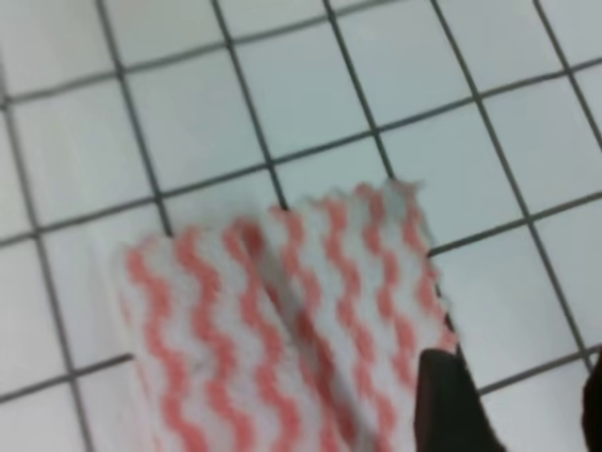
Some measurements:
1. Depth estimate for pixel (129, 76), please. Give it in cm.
21.1 centimeters
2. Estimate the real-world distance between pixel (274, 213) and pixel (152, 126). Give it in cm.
5.4 centimeters
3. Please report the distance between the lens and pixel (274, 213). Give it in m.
0.216 meters
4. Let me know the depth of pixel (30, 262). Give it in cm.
19.7 centimeters
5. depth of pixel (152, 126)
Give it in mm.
208 millimeters
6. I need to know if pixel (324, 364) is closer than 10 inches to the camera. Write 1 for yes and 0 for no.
1
